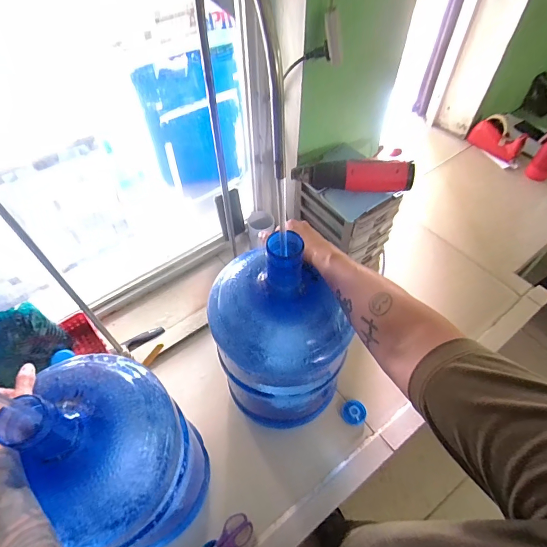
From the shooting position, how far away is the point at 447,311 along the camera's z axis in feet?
3.72

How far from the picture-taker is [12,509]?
32.9 centimetres

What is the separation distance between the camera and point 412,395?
324 millimetres

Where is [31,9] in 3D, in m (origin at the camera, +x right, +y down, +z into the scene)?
(-0.356, -0.386, 0.563)

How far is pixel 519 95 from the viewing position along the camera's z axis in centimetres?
149.8

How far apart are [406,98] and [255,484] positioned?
150.4 centimetres

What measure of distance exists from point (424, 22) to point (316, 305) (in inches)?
51.35

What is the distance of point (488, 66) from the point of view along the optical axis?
1.22 meters

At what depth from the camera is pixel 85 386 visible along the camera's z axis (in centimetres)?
48.6

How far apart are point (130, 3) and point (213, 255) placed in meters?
0.61

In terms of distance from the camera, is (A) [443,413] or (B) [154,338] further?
(B) [154,338]

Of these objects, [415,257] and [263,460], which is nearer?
[263,460]

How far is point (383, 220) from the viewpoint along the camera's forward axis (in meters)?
0.88

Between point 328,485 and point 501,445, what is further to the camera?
point 328,485

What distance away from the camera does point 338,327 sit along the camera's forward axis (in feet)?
1.82

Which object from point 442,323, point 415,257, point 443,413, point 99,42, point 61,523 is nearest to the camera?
point 443,413

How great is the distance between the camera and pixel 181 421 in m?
0.59

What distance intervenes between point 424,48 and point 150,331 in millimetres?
1370

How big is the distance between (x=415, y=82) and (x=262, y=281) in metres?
1.31

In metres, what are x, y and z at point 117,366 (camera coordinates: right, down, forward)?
(-0.226, 0.136, 0.520)

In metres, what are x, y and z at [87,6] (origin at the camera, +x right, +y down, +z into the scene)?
(-0.291, -0.418, 0.600)

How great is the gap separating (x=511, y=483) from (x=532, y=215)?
1.28 m

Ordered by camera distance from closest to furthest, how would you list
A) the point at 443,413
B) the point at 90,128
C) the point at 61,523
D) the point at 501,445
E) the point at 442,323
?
the point at 501,445, the point at 443,413, the point at 442,323, the point at 61,523, the point at 90,128
